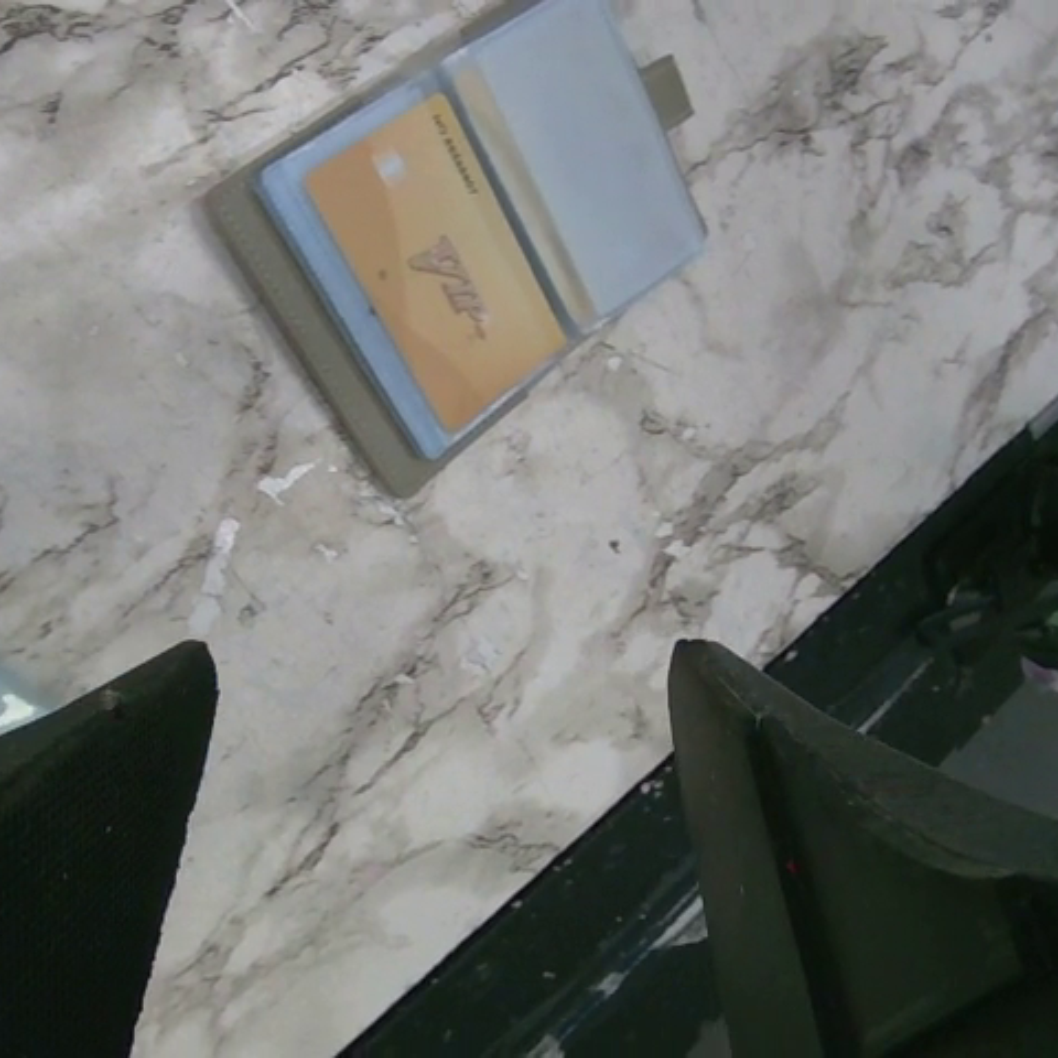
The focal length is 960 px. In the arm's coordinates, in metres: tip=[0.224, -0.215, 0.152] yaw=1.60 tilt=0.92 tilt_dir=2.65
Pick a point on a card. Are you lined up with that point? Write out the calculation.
Card: pixel (404, 197)
Going straight down, the gripper lands at: (177, 560)
Offset right in the image ~ 0.063 m
Offset up in the image ~ 0.103 m
Image right, in the arm's axes = (cos(yaw), sin(yaw)) = (cos(1.60), sin(1.60)) = (-0.029, 1.000)
Image up, in the arm's axes = (-sin(yaw), cos(yaw)) = (-1.000, -0.029)
Move = offset right * image right + offset up * image up = 0.063 * (-0.029, 1.000) + 0.103 * (-1.000, -0.029) = (-0.105, 0.060) m
Goal = tip + move = (0.224, -0.215) + (-0.105, 0.060) = (0.119, -0.155) m
Distance to move = sqrt((-0.105)**2 + 0.060**2) = 0.121 m
Lined up (within 0.02 m)? 0.121 >= 0.02, so no
